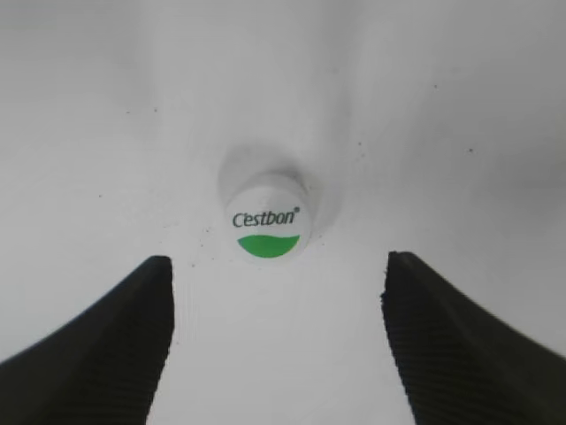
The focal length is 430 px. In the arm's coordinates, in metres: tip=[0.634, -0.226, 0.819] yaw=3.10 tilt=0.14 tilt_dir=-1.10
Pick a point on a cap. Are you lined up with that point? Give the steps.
Cap: pixel (266, 224)
Spot straight below the gripper: (283, 263)
Gap right in the image ≈ -0.005 m
Gap up in the image ≈ 0.013 m
Image right, in the arm's axes = (cos(yaw), sin(yaw)) = (cos(3.10), sin(3.10)) = (-0.999, 0.042)
Image up, in the arm's axes = (-sin(yaw), cos(yaw)) = (-0.042, -0.999)
Move = gap right × image right + gap up × image up = -0.005 × (-0.999, 0.042) + 0.013 × (-0.042, -0.999) = (0.004, -0.013) m
New position = tip + move = (0.634, -0.226) + (0.004, -0.013) = (0.638, -0.239) m
Length of the move = √(0.004² + (-0.013)²) = 0.014 m
Lined up (within 0.02 m)? 0.014 < 0.02, so yes
